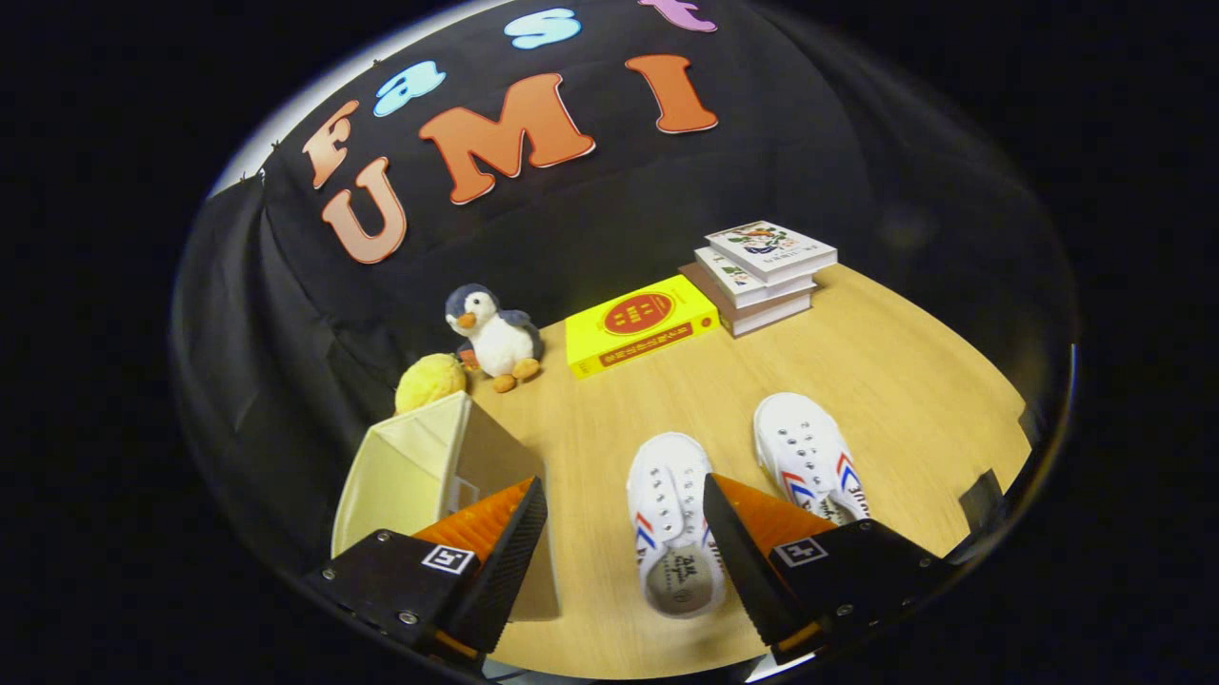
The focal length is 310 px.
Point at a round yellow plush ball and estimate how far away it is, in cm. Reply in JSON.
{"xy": [433, 379], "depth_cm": 53.6}
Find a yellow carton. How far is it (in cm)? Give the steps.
Location: (658, 315)
Opposite edges: (567, 350), (705, 297)
Span in pixels = sqrt((705 - 567)^2 + (350 - 297)^2) = 148 px
Real span ≈ 27.4 cm
Distance from the camera = focal length * real span / span in pixels = 310 * 27.4 / 148 = 57.4 cm
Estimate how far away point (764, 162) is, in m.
0.595
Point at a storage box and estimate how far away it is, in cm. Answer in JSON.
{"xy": [463, 453], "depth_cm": 24.5}
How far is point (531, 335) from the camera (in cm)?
60.9
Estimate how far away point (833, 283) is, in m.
0.512
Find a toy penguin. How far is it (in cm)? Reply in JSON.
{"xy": [506, 339], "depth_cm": 56.2}
